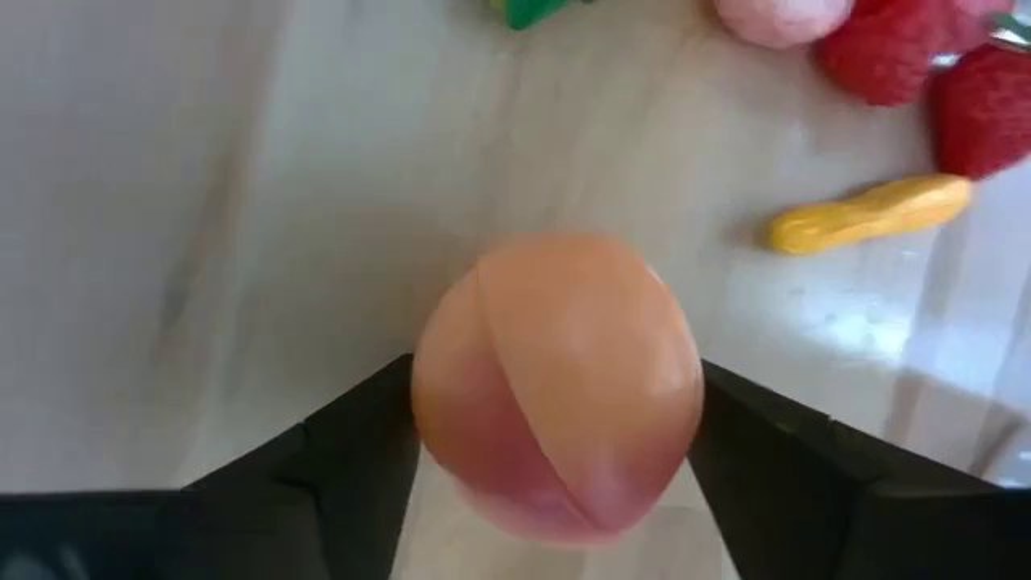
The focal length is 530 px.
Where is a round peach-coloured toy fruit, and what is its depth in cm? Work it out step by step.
Location: (556, 376)
Opposite edges: (457, 281), (664, 489)
Apparent size = sqrt((664 - 457)^2 + (489 - 281)^2) = 293 px
Physical size ≈ 4.6 cm
Depth = focal length * physical size / apparent size = 530 * 4.6 / 293 = 8.3 cm
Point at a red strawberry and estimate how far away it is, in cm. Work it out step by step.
Location: (983, 89)
Opposite edges: (980, 49), (980, 178)
Apparent size = 178 - 49 = 129 px
Physical size ≈ 3.2 cm
Depth = focal length * physical size / apparent size = 530 * 3.2 / 129 = 13.1 cm
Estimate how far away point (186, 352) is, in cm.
9.7
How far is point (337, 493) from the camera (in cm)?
6.4
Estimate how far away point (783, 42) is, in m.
0.114
